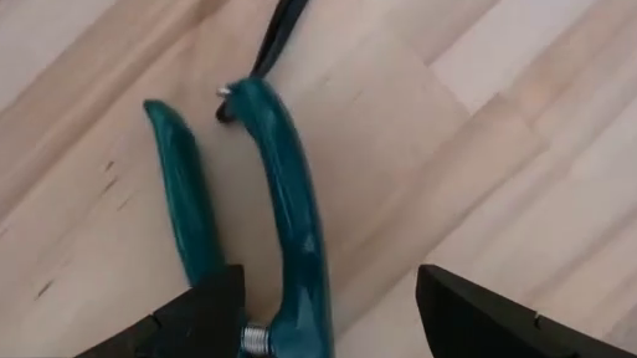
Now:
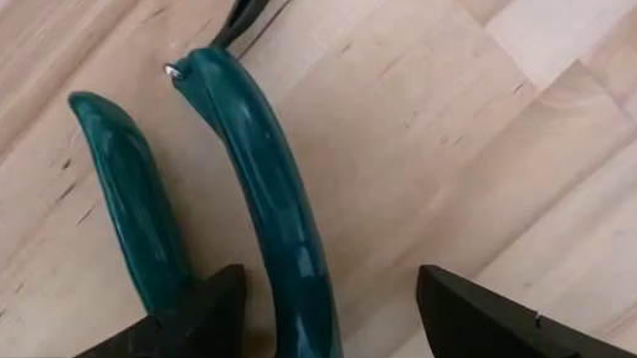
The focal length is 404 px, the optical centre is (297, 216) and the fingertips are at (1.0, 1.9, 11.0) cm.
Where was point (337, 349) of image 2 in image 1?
[327, 312]
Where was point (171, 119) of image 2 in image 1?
[202, 128]
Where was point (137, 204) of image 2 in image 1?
[185, 186]
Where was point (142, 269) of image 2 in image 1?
[185, 236]
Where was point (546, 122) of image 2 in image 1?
[477, 138]
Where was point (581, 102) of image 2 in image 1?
[501, 123]
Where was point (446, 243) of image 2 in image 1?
[406, 226]
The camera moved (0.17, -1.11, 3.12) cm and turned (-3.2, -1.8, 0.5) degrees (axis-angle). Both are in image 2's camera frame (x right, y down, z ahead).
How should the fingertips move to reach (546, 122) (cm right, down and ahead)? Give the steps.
Same point in image 1: (477, 138)
Lens distortion: small
With the camera's turn undone = (477, 138) rotated by (3.2, 1.8, -0.5) degrees = (494, 111)
Shift in x = 494 - 546 = -52 px
Pixels from centre = 494 - 297 = 197 px
Depth = (focal length · move right - pixels from centre · move ahead) / shift = (404 · 0.17 - 197 · 3.12) / (-52) = (68.68 - 614.64) / (-52) = -545.96 / (-52) = 10.5 cm
Right of the camera = (x - centre x) · depth / focal length = (546 - 297) · 10.5 / 404 = 6.5 cm
Down from the camera = (y - centre y) · depth / focal length = (122 - 216) · 10.5 / 404 = -2.4 cm
From the fingertips = (right, down, depth) - fingertips = (6.5, -2.4, 10.5) - (1.0, 1.9, 11.0) = (5.5, -4.3, -0.5) cm
If I closed now, would that point be between the fingertips? no
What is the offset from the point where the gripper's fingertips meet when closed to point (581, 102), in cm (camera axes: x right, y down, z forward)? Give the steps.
Same point in image 1: (501, 123)
Lens distortion: small
With the camera's turn undone = (501, 123) rotated by (3.2, 1.8, -0.5) degrees = (519, 95)
Shift in x = 519 - 581 = -62 px
Pixels from centre = 519 - 297 = 222 px
Depth = (focal length · move right - pixels from centre · move ahead) / shift = (404 · 0.17 - 222 · 3.12) / (-62) = (68.68 - 692.64) / (-62) = -623.96 / (-62) = 10.1 cm
Right of the camera = (x - centre x) · depth / focal length = (581 - 297) · 10.1 / 404 = 7.1 cm
Down from the camera = (y - centre y) · depth / focal length = (102 - 216) · 10.1 / 404 = -2.8 cm
From the fingertips = (right, down, depth) - fingertips = (7.1, -2.8, 10.1) - (1.0, 1.9, 11.0) = (6.1, -4.7, -0.9) cm
If I closed now, would that point be between the fingertips? no
